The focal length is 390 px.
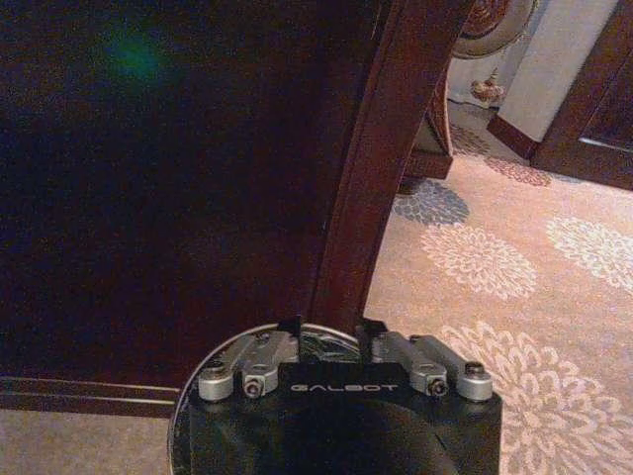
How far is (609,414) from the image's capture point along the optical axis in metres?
0.73

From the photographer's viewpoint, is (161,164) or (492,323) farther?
(492,323)

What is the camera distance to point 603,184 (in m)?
1.82

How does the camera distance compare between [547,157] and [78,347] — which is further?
[547,157]

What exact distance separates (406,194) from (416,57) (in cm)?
99.6

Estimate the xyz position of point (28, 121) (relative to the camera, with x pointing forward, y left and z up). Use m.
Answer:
(0.354, 0.262, 0.110)

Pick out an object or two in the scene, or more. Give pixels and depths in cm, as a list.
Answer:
- table leg (371,167): 41.5 cm

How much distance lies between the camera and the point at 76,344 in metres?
0.50

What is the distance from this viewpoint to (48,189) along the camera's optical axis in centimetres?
38.8

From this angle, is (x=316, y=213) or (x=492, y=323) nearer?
(x=316, y=213)

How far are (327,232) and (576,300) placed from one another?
2.961 ft

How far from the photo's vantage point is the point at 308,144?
39.3cm

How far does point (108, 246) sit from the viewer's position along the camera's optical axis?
1.409 feet

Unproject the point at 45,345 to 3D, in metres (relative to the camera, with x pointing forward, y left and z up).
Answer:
(0.498, 0.345, -0.137)

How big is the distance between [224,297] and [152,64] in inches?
10.60

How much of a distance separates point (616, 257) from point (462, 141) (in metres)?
0.93

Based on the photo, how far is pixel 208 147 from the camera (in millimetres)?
384

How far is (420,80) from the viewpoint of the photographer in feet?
1.18
